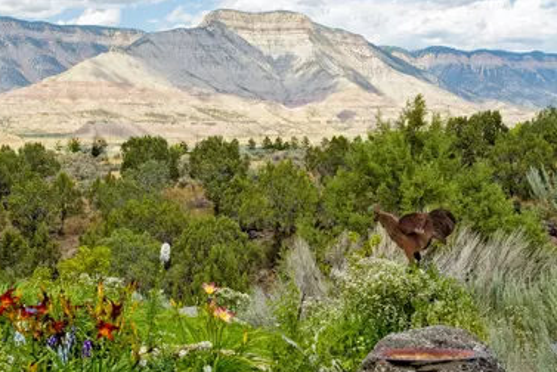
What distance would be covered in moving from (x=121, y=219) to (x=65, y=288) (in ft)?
79.1

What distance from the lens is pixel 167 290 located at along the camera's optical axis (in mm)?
29241

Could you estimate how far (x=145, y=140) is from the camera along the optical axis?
165 feet

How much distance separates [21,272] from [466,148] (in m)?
20.6

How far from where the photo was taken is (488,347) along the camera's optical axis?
6386 mm

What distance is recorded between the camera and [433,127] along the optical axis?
73.4 feet

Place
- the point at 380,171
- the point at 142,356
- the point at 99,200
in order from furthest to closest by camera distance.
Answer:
the point at 99,200, the point at 380,171, the point at 142,356

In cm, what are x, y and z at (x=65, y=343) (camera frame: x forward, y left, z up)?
(519, 135, -100)

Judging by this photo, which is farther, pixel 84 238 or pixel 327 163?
pixel 327 163

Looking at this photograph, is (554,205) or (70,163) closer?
(554,205)

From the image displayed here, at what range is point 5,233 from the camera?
32018mm

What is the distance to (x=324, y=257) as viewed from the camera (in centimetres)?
1483

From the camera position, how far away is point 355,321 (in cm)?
763

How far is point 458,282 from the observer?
9.27 meters

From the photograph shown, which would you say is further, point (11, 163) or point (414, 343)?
point (11, 163)

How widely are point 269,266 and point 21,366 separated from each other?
2791cm

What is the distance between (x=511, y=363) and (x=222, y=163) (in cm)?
3870

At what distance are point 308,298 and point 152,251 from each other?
1834 cm

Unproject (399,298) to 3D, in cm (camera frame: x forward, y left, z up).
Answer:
(776, -113, -106)

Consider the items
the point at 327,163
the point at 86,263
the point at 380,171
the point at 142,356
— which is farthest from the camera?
the point at 327,163

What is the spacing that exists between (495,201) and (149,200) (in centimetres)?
1587

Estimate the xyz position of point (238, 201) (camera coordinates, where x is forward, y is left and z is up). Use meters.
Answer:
(38.04, 1.84, -0.72)

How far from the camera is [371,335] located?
7459 millimetres
